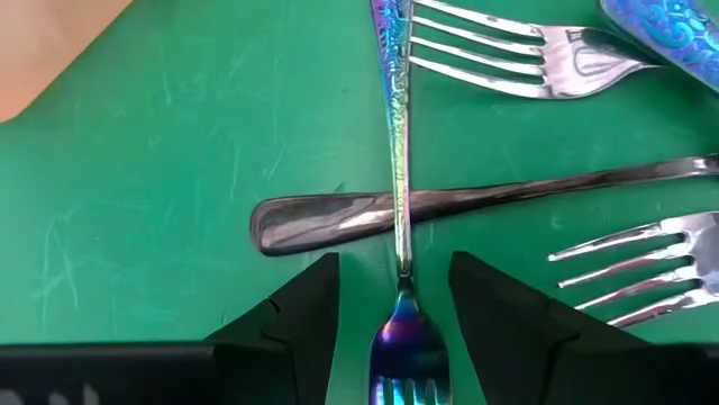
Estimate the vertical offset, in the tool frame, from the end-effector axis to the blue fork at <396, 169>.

0.029 m up

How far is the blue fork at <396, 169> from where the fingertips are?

0.030 m

